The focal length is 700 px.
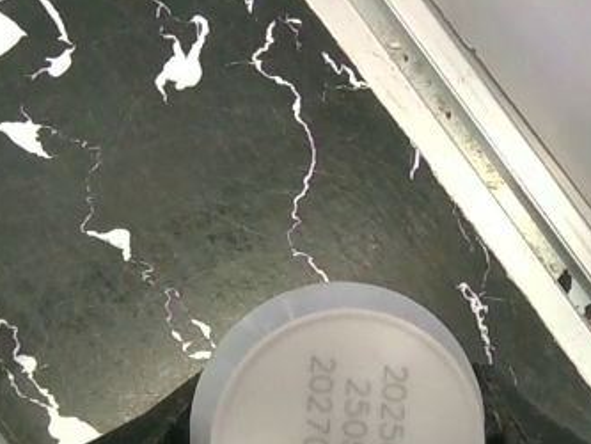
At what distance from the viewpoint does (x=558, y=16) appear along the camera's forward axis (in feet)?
0.59

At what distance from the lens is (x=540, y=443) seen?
9.1 centimetres

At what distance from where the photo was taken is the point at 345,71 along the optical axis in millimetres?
189

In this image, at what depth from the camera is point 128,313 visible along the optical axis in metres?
0.17

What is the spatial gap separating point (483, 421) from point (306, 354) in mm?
29

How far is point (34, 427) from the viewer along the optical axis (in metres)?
0.16

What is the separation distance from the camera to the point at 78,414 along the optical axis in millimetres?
165

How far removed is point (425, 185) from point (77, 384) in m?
0.10

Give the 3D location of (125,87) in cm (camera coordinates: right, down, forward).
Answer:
(-4.2, -3.3, 18.6)

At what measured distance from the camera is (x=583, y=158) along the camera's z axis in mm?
200

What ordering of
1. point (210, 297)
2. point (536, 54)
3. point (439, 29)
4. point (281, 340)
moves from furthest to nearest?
1. point (439, 29)
2. point (536, 54)
3. point (210, 297)
4. point (281, 340)

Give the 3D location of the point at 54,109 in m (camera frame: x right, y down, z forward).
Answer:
(-0.058, -0.027, 0.184)

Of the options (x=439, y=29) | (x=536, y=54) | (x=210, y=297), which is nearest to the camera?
(x=210, y=297)

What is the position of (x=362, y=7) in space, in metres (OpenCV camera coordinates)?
(0.021, -0.064, 0.217)

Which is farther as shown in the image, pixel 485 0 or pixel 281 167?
pixel 485 0

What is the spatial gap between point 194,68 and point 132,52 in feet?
0.05

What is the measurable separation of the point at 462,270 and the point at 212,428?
99mm

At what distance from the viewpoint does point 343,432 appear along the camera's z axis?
3.73 inches

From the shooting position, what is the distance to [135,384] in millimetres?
167

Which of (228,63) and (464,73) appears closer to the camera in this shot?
(228,63)

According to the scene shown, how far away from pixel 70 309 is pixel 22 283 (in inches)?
0.50

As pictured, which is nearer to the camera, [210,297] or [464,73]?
[210,297]

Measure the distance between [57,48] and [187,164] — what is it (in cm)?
4.3
